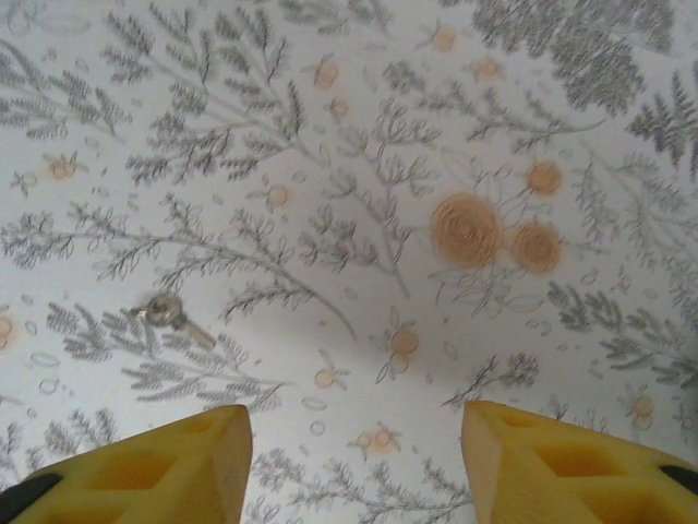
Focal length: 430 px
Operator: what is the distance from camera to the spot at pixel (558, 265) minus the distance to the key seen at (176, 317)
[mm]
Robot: 37
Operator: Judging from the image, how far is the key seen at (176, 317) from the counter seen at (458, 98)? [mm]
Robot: 181
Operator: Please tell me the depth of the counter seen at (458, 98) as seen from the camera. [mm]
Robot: 228
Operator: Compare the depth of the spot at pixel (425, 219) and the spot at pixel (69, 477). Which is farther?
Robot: spot at pixel (425, 219)
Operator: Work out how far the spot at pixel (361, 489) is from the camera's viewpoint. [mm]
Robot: 198
